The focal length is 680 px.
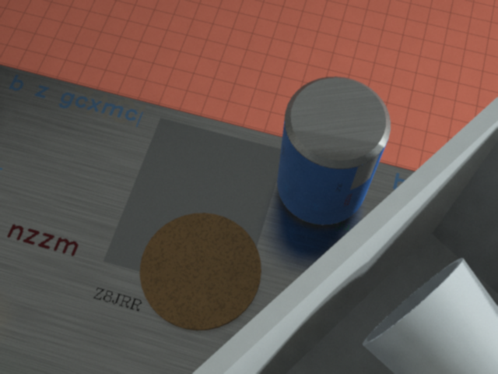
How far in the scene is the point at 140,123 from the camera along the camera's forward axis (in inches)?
23.32

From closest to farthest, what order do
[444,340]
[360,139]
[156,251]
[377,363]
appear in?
[444,340] < [360,139] < [377,363] < [156,251]

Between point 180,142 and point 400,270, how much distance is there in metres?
0.213

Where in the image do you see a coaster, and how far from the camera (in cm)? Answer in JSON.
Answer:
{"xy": [200, 271], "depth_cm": 53.2}

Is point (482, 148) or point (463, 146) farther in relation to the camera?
point (482, 148)

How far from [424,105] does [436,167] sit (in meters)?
1.410

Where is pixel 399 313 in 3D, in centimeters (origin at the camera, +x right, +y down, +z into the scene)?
(8.9, 7.5, 40.2)

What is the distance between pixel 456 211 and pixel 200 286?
0.659 ft

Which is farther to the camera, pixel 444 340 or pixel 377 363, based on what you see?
pixel 377 363

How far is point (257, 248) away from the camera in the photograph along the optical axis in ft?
1.772

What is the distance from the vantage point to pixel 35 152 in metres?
0.579

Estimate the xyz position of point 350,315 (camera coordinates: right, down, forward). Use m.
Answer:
(0.078, 0.098, 0.519)

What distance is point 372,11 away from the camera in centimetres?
180.7

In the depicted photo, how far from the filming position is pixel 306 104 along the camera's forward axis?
47.3cm

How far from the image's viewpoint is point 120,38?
1759 millimetres

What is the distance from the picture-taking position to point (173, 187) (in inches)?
22.31

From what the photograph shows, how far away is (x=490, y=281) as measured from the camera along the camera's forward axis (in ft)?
1.722

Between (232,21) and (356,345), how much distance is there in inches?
55.02
